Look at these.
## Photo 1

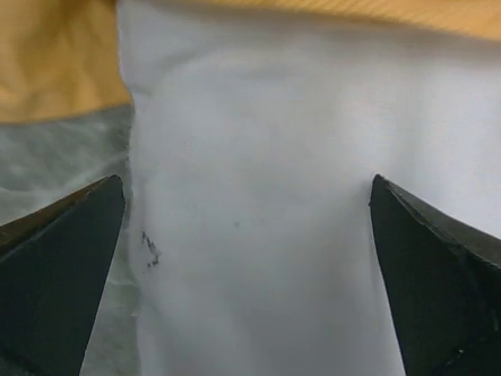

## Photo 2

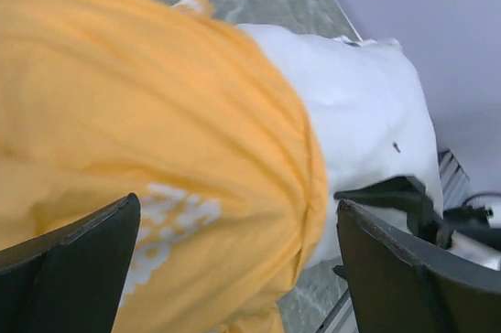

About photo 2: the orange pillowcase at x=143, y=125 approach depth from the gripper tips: 4 in
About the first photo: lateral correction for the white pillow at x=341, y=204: Right
